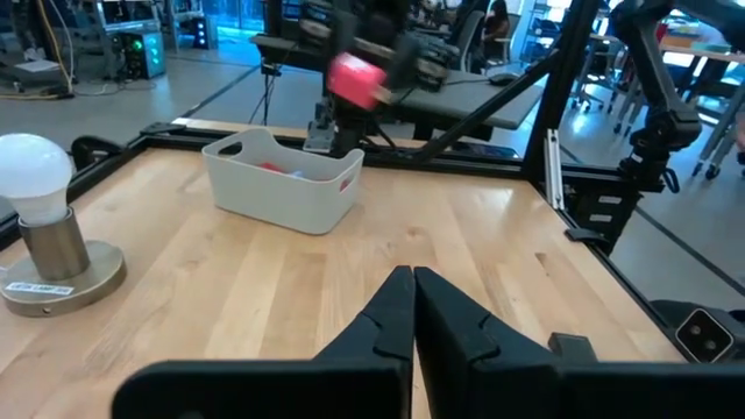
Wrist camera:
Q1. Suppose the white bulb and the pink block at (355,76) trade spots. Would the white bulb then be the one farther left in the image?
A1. no

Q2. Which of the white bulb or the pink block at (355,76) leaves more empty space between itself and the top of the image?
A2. the white bulb

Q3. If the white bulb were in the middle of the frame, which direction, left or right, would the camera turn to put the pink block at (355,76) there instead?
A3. right

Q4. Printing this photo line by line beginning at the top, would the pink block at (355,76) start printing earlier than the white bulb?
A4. yes

